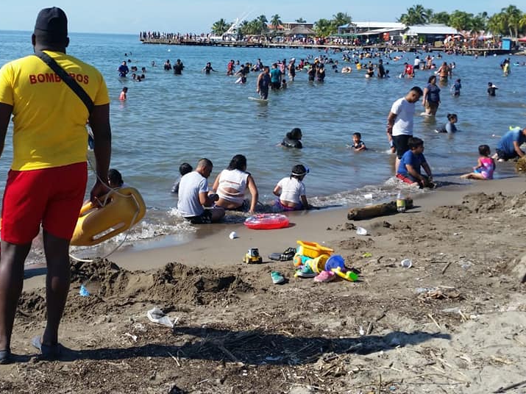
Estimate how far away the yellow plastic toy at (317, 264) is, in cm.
534.4
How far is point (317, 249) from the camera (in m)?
5.730
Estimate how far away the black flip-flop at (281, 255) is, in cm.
616.0
